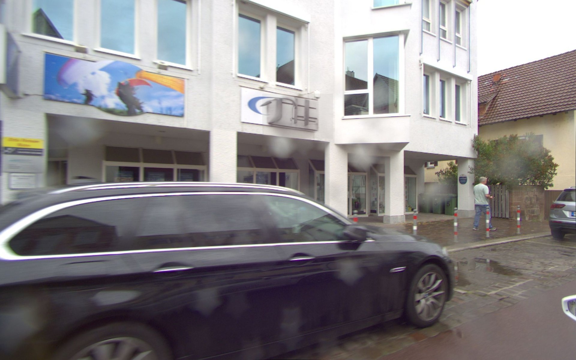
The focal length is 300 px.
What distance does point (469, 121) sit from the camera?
14.7 metres

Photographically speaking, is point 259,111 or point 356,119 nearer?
point 259,111

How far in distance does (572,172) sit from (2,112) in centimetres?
2644

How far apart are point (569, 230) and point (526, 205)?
4463mm

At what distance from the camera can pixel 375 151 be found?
37.0 feet

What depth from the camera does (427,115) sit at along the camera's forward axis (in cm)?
1305

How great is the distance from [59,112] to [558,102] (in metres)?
25.1

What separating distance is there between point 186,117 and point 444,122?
37.8 ft

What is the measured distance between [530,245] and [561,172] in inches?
617

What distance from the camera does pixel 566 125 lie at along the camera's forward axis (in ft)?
60.7

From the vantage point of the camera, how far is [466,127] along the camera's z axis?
14710mm

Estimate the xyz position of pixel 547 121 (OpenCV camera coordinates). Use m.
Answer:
(16.78, -3.84, 19.31)

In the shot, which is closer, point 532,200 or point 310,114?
point 310,114

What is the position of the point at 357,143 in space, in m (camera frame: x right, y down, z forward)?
(2.47, -1.36, 10.80)

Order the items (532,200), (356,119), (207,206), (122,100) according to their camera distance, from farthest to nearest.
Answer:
1. (532,200)
2. (356,119)
3. (122,100)
4. (207,206)

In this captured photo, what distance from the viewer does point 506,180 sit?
13.6 meters

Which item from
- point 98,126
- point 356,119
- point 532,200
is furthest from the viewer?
point 532,200

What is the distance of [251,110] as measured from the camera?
28.0 feet

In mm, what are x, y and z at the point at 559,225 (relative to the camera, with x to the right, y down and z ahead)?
(8250, 1266, 9056)

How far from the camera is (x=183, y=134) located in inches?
396

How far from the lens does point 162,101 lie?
7.59 metres

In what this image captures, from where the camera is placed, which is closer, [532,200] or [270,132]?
[270,132]

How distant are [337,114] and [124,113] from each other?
21.0ft
